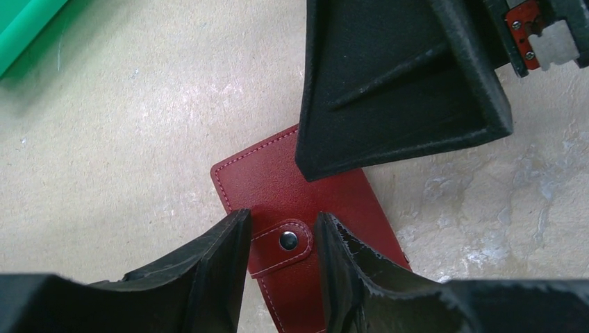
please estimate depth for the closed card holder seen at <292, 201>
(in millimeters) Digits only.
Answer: 153
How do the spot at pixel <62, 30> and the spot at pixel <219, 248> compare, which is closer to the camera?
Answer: spot at pixel <219, 248>
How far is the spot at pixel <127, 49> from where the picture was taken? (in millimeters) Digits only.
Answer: 192
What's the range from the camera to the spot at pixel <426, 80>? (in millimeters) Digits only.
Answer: 78
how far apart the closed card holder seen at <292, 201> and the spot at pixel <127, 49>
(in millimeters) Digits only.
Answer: 149
